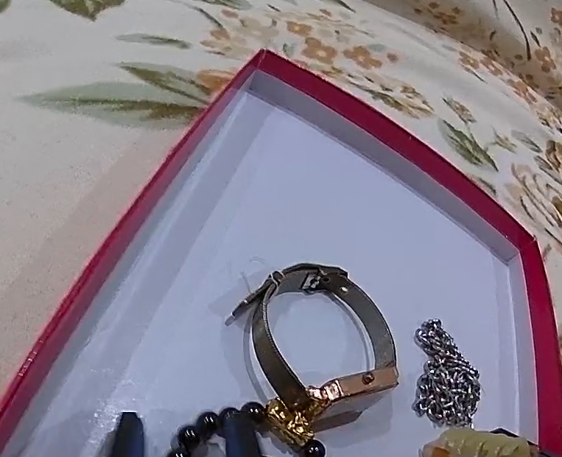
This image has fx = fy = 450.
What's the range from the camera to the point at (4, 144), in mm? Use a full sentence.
The estimated depth of the point at (4, 144) from the camera is 172 mm.
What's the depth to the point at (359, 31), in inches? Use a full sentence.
The distance from the camera to the point at (359, 31) is 16.5 in.
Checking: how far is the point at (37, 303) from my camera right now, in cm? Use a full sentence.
Seen from the camera, the point at (37, 303) lies at a depth of 13.4 cm.
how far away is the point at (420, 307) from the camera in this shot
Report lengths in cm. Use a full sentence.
Seen from the camera, the point at (420, 307) lies at a depth of 21.2 cm.
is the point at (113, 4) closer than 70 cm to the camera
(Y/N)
Y
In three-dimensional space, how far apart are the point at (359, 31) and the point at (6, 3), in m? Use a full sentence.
A straight line from the point at (359, 31) to the point at (6, 3) would be 0.312 m long.
